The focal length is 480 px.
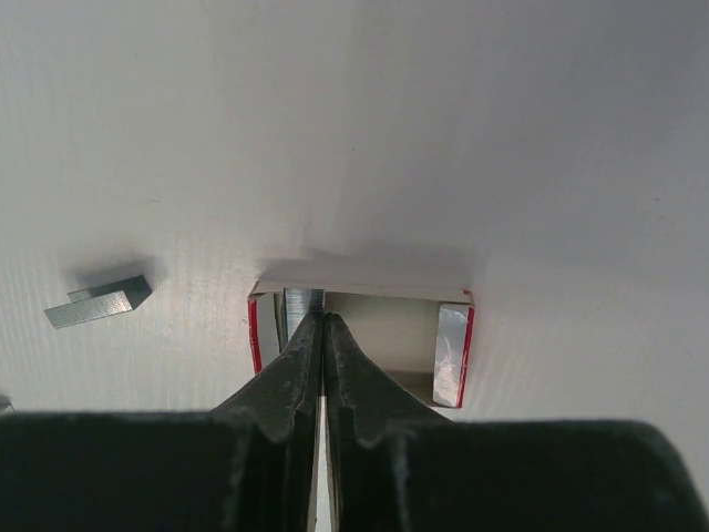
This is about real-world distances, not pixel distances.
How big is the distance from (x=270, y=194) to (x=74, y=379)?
4.61 inches

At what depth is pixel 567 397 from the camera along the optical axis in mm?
158

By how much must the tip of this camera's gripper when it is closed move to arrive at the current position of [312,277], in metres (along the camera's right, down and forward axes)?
(-0.003, -0.014, 0.002)

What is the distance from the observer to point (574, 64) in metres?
0.12

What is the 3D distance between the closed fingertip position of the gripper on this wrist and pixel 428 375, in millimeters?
41

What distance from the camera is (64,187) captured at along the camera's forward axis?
0.15 metres

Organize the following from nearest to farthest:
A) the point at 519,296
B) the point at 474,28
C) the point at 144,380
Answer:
the point at 474,28 → the point at 519,296 → the point at 144,380

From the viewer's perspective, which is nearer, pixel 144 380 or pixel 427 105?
pixel 427 105

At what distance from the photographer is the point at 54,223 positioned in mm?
154

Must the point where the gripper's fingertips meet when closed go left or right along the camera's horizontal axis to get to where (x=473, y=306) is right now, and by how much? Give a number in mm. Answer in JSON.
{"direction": "right", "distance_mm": 46}

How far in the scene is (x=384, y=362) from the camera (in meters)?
0.16

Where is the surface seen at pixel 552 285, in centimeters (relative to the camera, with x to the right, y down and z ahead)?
(5.8, 0.6, 14.2)

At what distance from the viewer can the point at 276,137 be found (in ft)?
0.44

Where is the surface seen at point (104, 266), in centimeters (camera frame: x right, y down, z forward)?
(-8.6, 0.0, 15.9)

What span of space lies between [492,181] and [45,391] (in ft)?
0.62

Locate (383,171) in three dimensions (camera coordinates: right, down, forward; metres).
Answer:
(0.008, -0.026, 0.134)

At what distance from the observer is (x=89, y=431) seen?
0.105 ft

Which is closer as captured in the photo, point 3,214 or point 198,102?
point 198,102

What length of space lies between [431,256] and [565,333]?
0.157 ft

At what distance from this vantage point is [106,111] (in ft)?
0.45

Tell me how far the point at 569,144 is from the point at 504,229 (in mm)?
27

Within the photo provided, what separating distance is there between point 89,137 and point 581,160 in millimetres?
141

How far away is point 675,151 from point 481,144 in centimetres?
4.7

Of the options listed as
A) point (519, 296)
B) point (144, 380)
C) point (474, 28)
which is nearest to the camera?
point (474, 28)

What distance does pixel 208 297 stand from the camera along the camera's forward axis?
0.16 metres

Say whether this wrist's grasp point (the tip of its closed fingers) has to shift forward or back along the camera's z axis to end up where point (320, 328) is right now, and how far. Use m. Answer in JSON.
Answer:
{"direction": "back", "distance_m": 0.024}

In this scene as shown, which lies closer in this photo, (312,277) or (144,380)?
(312,277)
